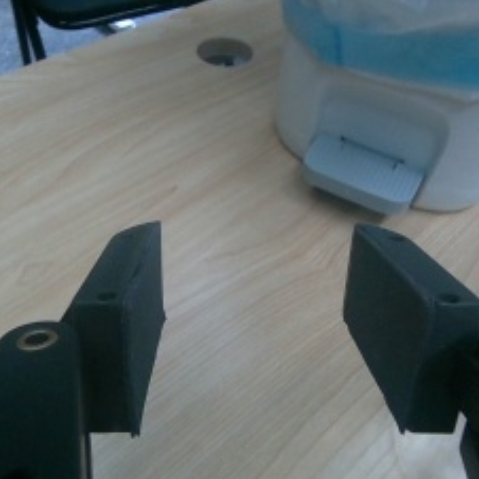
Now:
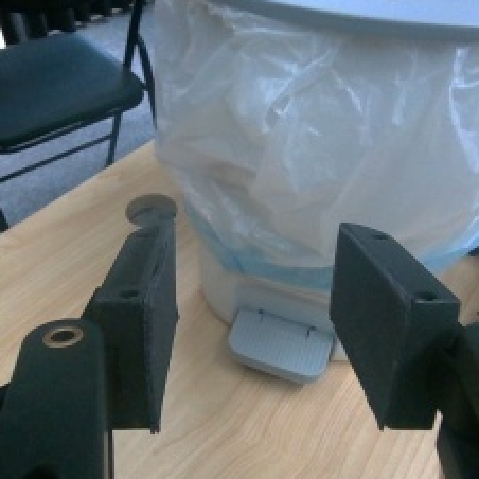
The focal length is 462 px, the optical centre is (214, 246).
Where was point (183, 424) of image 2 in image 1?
[241, 240]
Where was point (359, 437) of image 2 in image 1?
hidden
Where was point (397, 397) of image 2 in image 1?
on the gripper
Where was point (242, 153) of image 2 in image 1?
out of view
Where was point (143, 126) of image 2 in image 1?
hidden
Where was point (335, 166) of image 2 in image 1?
out of view
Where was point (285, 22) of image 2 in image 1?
out of view
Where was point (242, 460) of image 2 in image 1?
[303, 282]
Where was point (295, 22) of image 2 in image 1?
out of view
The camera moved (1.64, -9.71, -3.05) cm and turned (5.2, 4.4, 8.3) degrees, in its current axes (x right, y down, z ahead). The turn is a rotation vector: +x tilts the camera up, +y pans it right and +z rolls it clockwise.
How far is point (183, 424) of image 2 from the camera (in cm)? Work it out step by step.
In image 1: (241, 240)
Lens distortion: small
With the camera's turn undone = (241, 240) rotated by (-5.2, -4.4, -8.3) degrees = (208, 281)
Parallax in y = 281 - 424 = -143 px
Pixels from centre = 281 - 246 = 35 px
Depth = (focal length · move down - pixels from centre · move ahead) / parallax = (462 · (-9.71) - 35 · (-3.05)) / (-143) = (-4486.02 - (-106.75)) / (-143) = -4379.27 / (-143) = 30.6 cm
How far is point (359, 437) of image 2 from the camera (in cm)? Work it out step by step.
In image 1: hidden, so can't triangulate
Estimated depth ≈ 29.9 cm
